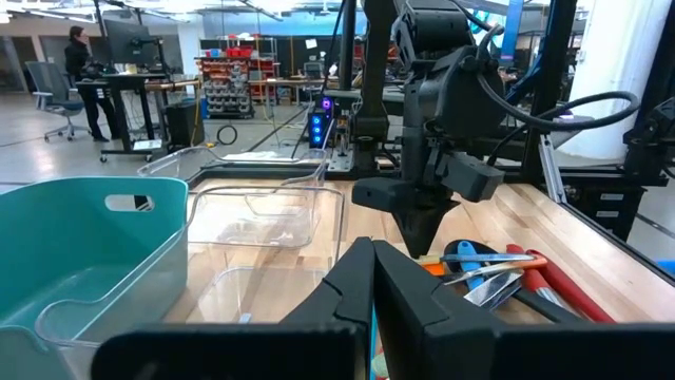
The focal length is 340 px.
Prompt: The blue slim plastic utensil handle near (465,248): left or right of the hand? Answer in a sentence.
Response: Relative to my fingers, the blue slim plastic utensil handle near (465,248) is on my right.

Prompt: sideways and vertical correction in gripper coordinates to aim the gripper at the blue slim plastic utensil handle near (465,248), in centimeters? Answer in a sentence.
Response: Aligning the claw with the blue slim plastic utensil handle near (465,248) in the tool frame takes 15.4 cm to the right and 16.7 cm down.

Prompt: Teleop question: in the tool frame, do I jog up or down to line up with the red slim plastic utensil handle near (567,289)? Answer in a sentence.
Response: To aim directly at the red slim plastic utensil handle near (567,289), the end effector must shift, in its own frame, down.

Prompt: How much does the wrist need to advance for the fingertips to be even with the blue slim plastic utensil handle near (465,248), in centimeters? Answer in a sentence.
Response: The approach depth from the fingertips to the blue slim plastic utensil handle near (465,248) is about 30.3 cm.

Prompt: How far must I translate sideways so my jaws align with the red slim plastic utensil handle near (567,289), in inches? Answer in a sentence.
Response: The left-right offset of the red slim plastic utensil handle near (567,289) with respect to the end effector is 9.5 in to the right.

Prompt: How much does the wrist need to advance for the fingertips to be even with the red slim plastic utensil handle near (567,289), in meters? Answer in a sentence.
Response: Depth-wise, along the approach, the red slim plastic utensil handle near (567,289) lies in front of the fingers by 0.219 m.

